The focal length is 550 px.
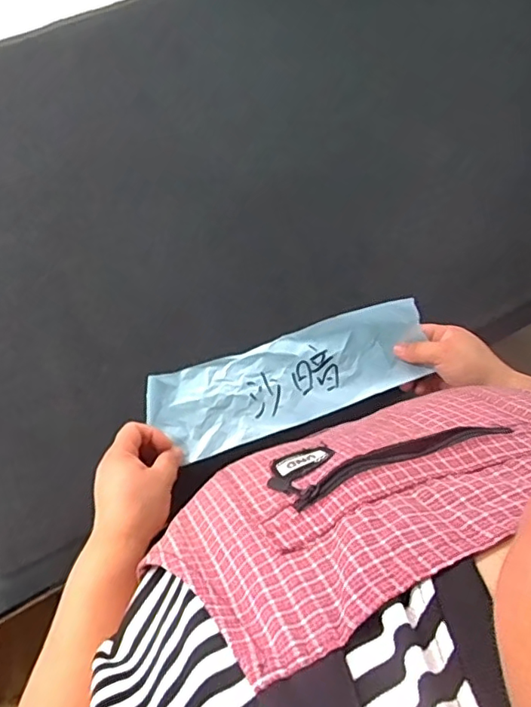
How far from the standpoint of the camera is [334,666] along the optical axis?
197 millimetres

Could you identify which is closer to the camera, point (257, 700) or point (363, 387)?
point (257, 700)

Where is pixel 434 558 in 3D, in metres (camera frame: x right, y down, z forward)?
(0.070, 0.085, 0.226)

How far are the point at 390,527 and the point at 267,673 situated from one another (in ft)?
0.27

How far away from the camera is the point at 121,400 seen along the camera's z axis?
613mm

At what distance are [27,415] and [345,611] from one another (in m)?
0.48

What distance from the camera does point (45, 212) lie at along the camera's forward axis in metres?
0.74

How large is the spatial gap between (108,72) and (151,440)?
0.58 m

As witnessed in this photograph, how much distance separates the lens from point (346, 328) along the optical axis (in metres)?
0.60

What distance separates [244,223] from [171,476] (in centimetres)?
35.1

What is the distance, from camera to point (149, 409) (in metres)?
0.57

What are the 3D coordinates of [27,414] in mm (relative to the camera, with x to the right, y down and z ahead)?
(-260, 67, 595)

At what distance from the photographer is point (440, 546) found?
9.13 inches

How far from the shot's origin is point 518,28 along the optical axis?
3.130 feet

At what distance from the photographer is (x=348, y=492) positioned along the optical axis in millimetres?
277

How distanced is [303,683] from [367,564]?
0.176ft

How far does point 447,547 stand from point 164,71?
2.729 ft

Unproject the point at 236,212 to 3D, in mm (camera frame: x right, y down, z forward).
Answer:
(-38, -185, 715)

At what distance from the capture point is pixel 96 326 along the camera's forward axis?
65.5 centimetres

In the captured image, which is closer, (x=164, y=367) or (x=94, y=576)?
(x=94, y=576)

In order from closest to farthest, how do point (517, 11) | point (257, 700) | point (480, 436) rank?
point (257, 700) → point (480, 436) → point (517, 11)

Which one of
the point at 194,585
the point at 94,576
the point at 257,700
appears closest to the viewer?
the point at 257,700

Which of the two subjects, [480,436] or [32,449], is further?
[32,449]
